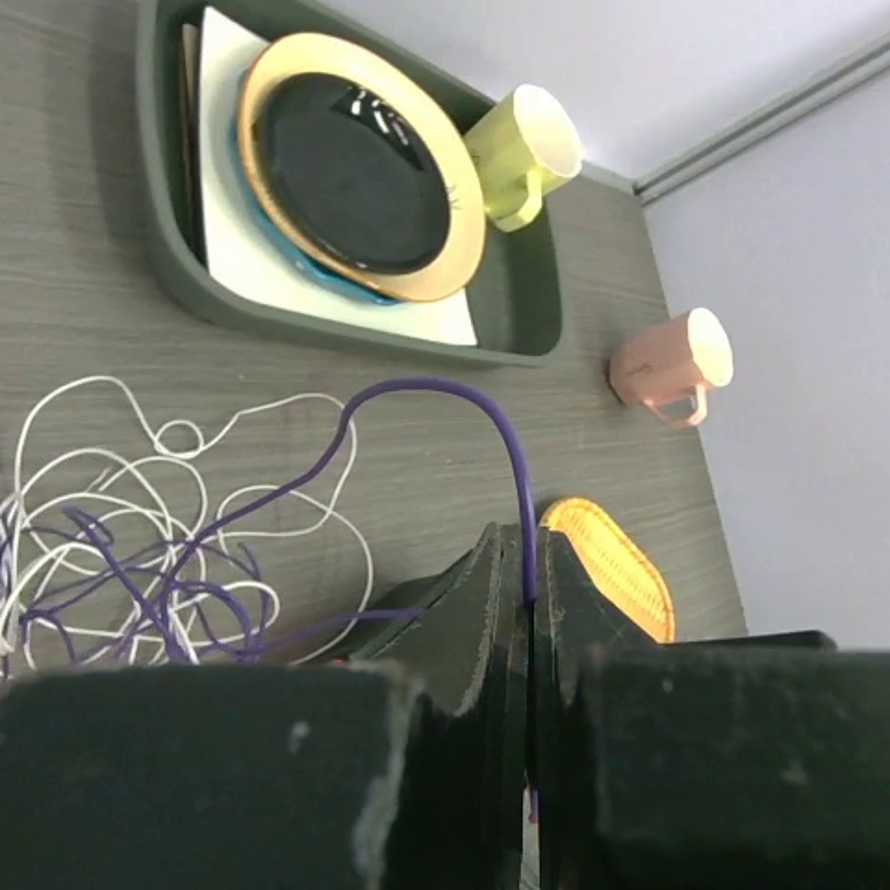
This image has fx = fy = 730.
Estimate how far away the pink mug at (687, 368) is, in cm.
74.8
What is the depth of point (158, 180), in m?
0.396
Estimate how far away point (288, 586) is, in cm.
45.8
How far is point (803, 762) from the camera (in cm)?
3.1
